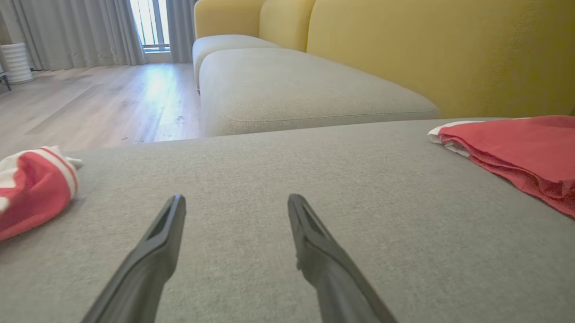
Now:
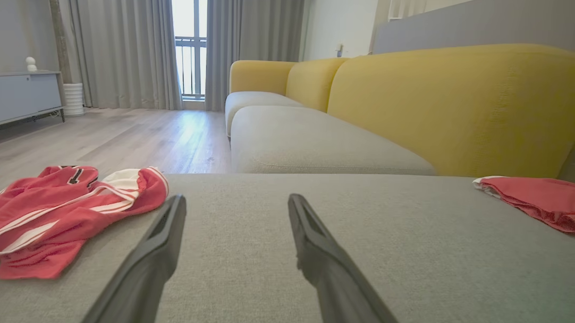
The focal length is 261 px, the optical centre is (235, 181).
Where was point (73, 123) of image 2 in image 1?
[20, 91]
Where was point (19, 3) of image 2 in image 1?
out of view
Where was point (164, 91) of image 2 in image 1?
[122, 43]
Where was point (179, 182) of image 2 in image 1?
[109, 162]
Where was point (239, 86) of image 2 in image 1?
[206, 30]
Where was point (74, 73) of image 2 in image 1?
[13, 31]
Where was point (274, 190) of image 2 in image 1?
[247, 162]
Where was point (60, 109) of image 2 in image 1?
[2, 76]
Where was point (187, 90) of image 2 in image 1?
[149, 40]
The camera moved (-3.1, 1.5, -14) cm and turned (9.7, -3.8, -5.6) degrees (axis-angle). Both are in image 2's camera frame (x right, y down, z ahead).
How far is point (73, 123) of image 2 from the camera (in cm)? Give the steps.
Match in image 1: (20, 91)
Lens distortion: too large to triangulate
Depth ≈ 265.5 cm
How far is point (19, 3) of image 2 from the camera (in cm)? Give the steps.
Match in image 1: out of view, so can't triangulate
Depth ≈ 242.8 cm
